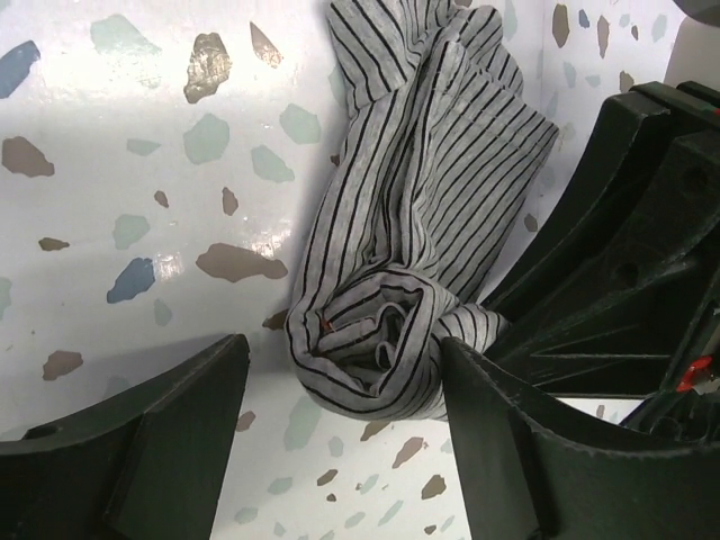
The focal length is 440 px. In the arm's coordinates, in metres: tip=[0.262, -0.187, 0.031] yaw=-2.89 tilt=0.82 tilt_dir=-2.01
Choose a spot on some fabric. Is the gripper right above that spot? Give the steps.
Fabric: pixel (446, 149)
Where the gripper would land: (343, 346)
Gap right in the image ≈ 0.057 m
Gap up in the image ≈ 0.066 m
Image right, in the arm's axes = (cos(yaw), sin(yaw)) = (cos(-2.89), sin(-2.89)) = (-0.969, -0.249)
Image up, in the arm's axes = (-sin(yaw), cos(yaw)) = (0.249, -0.969)
Move = gap right · image right + gap up · image up = 0.057 · (-0.969, -0.249) + 0.066 · (0.249, -0.969) = (-0.039, -0.078) m
New position = tip + move = (0.262, -0.187) + (-0.039, -0.078) = (0.223, -0.265) m
Length of the move = √((-0.039)² + (-0.078)²) = 0.087 m
Lined up (within 0.02 m)? 0.087 ≥ 0.02, so no
